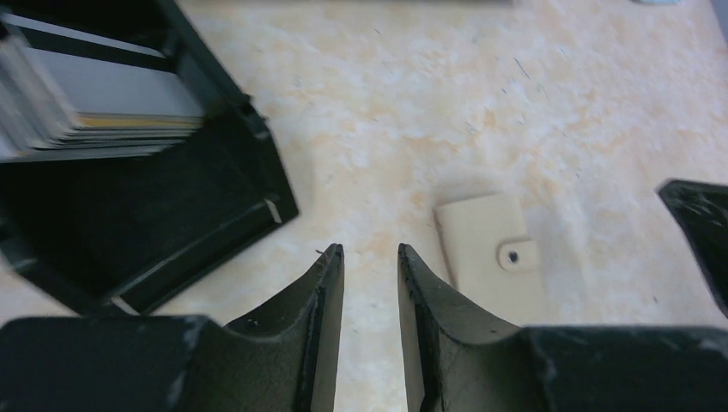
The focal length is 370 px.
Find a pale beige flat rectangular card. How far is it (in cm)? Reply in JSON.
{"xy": [481, 249], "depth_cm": 28.7}
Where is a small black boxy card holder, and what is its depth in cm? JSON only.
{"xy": [146, 197], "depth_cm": 23.4}
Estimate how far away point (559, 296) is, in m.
0.320
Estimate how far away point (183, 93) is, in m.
0.240
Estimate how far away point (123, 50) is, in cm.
21.5
